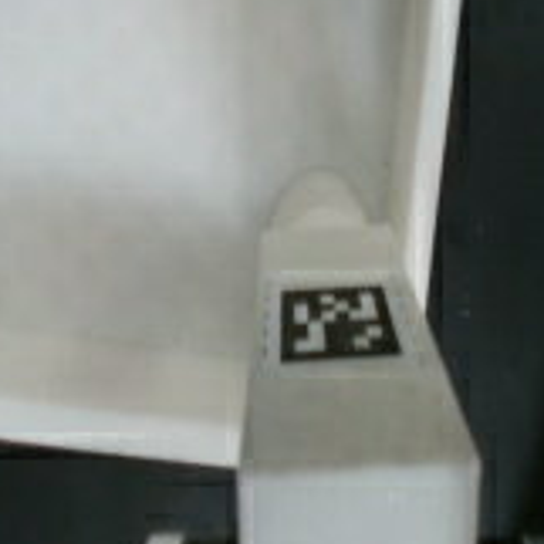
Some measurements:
depth to point column 532, row 329	166mm
estimated depth of point column 11, row 518	177mm
range to point column 342, row 505	64mm
point column 150, row 478 vs point column 143, row 42 nearer	Point column 143, row 42
camera depth of point column 153, row 339	165mm
point column 207, row 278 depth value	162mm
3D dist point column 532, row 329 to point column 153, row 339	119mm
